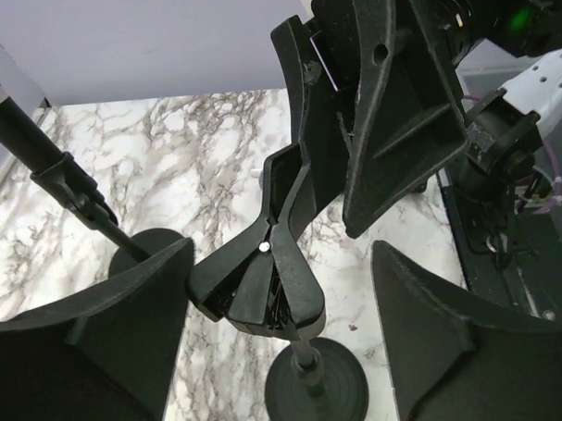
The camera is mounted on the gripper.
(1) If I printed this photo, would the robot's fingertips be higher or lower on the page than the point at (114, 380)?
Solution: higher
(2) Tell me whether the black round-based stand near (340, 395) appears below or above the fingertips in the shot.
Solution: below
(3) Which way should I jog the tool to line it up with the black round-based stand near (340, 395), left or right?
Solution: right
